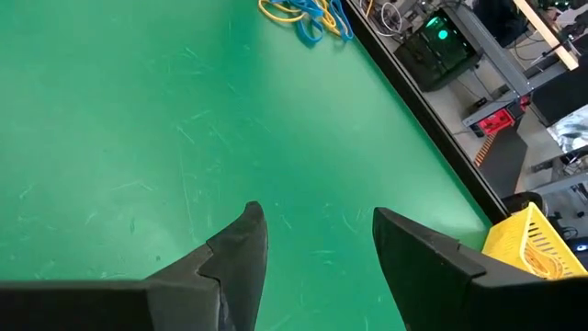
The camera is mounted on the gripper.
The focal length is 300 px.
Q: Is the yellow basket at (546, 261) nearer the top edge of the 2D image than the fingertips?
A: No.
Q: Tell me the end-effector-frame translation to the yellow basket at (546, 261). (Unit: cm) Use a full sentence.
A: The hand-frame displacement from the fingertips to the yellow basket at (546, 261) is 28.1 cm to the right, 17.3 cm down and 19.2 cm forward.
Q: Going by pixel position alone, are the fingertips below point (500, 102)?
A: Yes.
